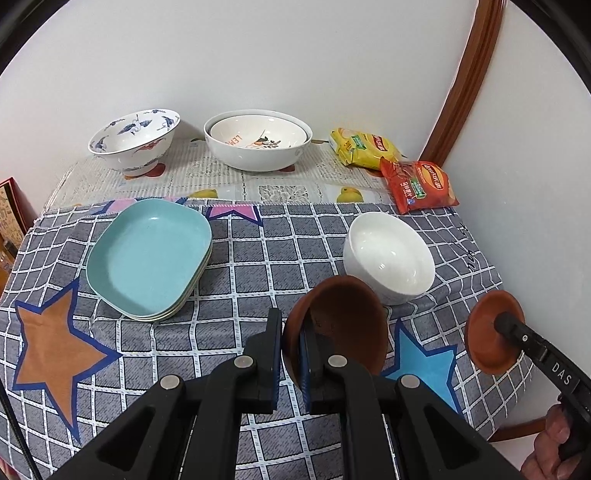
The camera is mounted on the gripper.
1. Is the spot at (321, 261) more distant from the camera than 54 cm?
No
2. Is the spot at (359, 90) more distant from the camera than 36 cm?
Yes
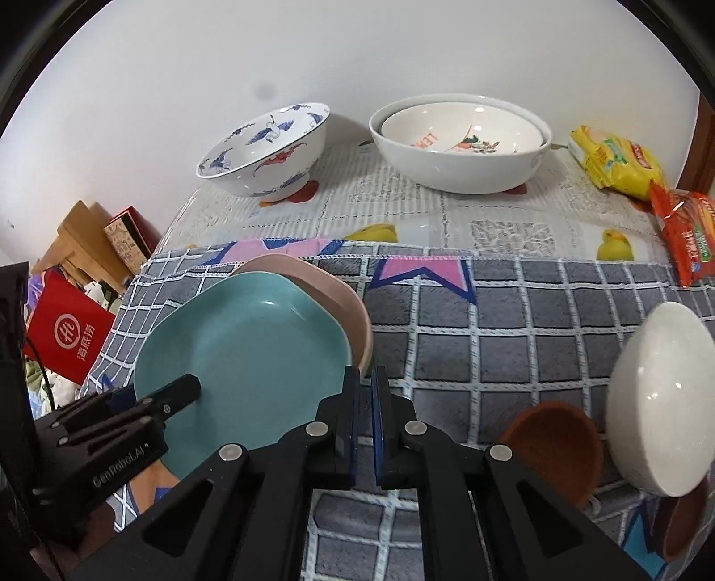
3. Is the spot at (329, 517) more distant from the camera than 30 cm?
No
4. Is the spot at (208, 355) more distant from the camera than 12 cm?
Yes
